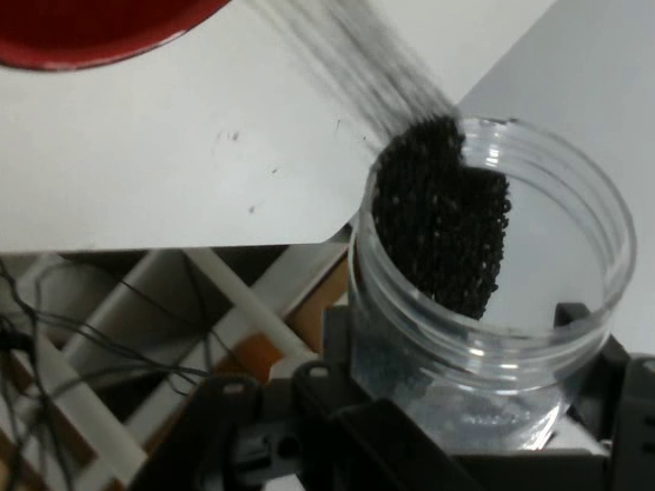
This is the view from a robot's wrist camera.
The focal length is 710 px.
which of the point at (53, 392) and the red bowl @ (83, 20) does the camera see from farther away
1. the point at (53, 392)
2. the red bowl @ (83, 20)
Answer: 1
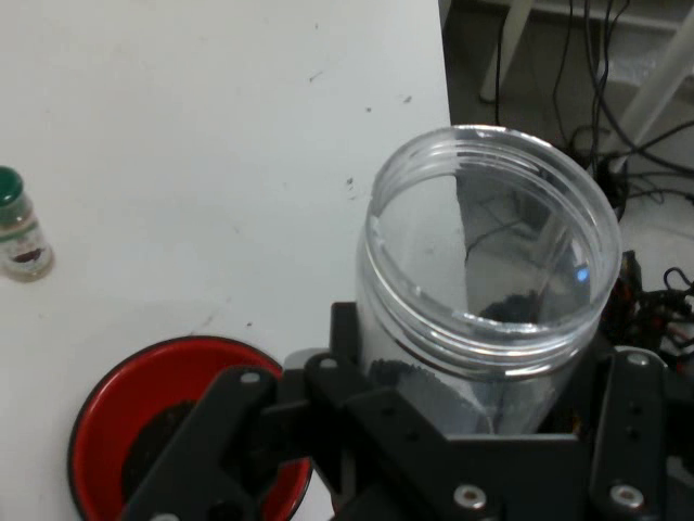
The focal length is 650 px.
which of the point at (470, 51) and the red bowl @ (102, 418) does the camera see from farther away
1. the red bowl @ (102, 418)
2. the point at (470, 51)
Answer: 2
